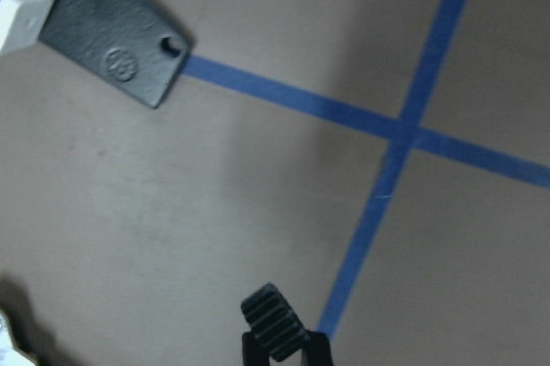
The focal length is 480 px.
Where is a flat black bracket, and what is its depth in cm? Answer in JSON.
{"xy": [95, 41], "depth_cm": 20.4}
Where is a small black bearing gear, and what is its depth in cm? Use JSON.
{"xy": [272, 322], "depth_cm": 15.3}
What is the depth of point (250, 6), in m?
0.20
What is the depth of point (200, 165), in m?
0.23
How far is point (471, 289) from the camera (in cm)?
24.0
